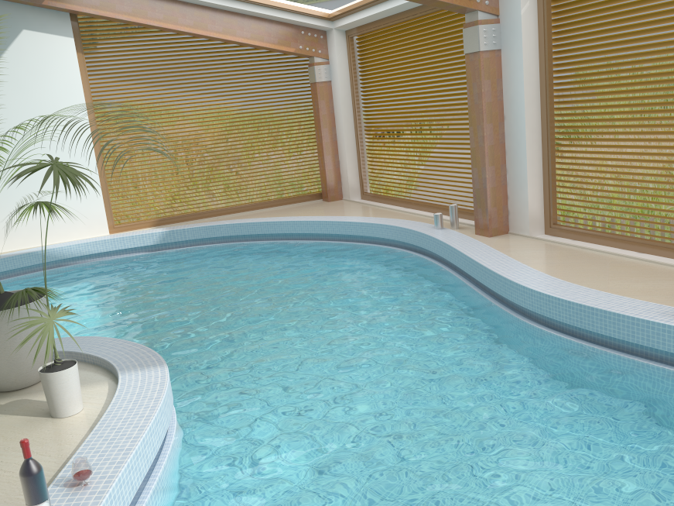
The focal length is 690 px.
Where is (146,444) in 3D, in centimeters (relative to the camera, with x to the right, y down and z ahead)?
(-110, 111, 392)

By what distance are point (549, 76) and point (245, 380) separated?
16.2 feet

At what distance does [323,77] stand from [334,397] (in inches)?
341

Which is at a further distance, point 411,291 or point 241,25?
point 241,25

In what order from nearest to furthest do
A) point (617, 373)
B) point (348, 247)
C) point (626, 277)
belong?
point (617, 373) < point (626, 277) < point (348, 247)

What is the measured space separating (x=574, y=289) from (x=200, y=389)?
10.5 ft

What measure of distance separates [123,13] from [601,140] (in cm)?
762

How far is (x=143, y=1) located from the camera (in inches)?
437

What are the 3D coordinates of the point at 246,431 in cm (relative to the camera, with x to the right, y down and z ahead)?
(-61, 120, 455)

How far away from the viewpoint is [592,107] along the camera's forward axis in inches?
300

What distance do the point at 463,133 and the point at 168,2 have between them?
17.5 ft

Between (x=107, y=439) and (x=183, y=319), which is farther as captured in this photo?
(x=183, y=319)

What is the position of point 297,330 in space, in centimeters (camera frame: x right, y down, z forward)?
(-38, 74, 653)

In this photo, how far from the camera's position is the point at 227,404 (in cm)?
503

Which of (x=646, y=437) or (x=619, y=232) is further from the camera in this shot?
(x=619, y=232)

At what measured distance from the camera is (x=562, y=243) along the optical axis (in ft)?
25.3

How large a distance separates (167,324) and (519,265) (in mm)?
3640

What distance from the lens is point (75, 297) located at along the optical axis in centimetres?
875

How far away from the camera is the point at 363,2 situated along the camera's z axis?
35.2ft

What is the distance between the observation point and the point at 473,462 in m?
3.90

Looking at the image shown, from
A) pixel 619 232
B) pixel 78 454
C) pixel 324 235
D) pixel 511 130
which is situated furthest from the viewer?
pixel 619 232

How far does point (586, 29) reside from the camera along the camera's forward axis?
7.55 metres

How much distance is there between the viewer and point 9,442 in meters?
4.16
